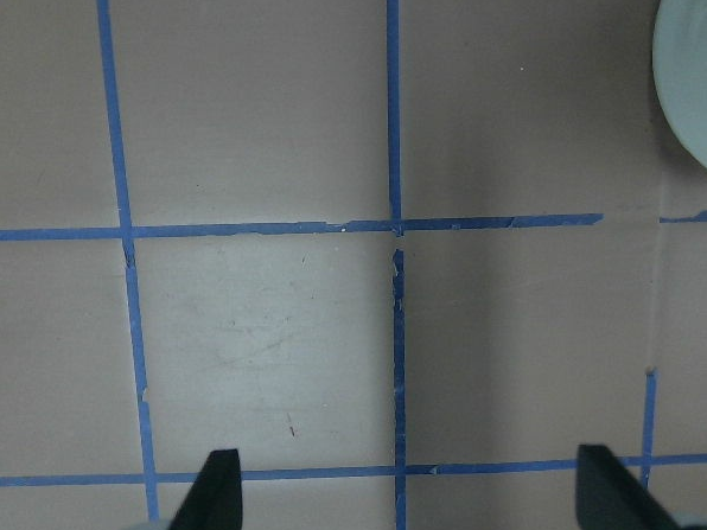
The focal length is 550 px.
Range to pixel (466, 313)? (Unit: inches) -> Approx. 20.2 in
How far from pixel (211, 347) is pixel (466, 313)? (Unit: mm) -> Approx. 241 mm
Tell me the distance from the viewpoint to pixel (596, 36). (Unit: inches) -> Approx. 18.4 in
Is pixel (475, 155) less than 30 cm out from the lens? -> No
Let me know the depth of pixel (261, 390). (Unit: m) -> Approx. 0.526 m
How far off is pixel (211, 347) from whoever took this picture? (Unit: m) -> Approx. 0.517 m
